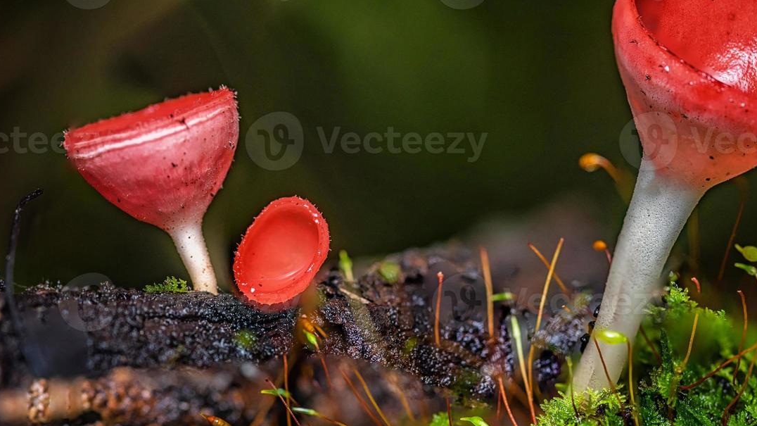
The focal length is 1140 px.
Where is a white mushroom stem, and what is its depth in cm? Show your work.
Location: (635, 270)
Edges: (592, 386), (670, 179)
Apparent size = √((670 - 592)² + (386 - 179)²) = 221 px
Actual size ≈ 1.8 cm
Distance = focal length × actual size / apparent size = 1140 × 1.8 / 221 = 9.3 cm
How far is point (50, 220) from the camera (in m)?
0.129
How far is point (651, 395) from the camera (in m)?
0.097
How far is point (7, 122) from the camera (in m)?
0.130
